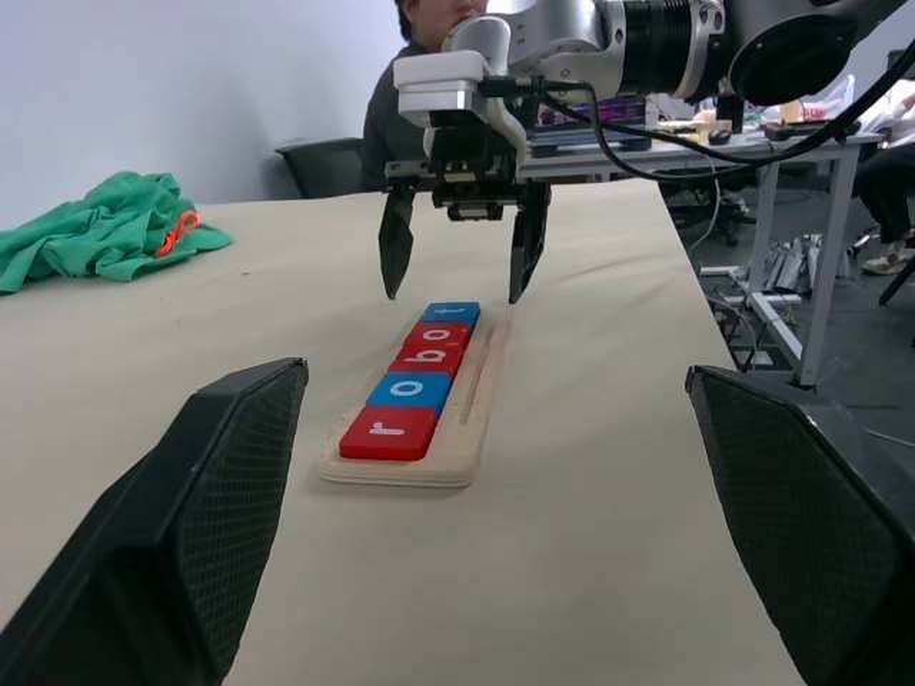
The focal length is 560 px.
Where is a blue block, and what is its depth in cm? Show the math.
Location: (402, 389)
Opposite edges: (377, 385), (447, 395)
Apparent span = √((447 − 377)² + (395 − 385)²) = 71 px
True span ≈ 3.2 cm
Distance = focal length × true span / apparent span = 560 × 3.2 / 71 = 25.2 cm
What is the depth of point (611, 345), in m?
0.287
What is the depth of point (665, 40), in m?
0.314
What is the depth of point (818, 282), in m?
1.352
